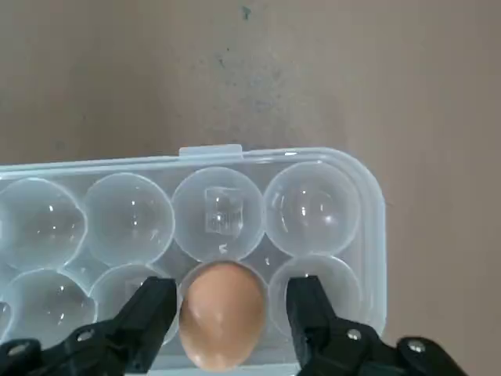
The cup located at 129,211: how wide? 46 millimeters
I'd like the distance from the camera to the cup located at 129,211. 169 millimeters
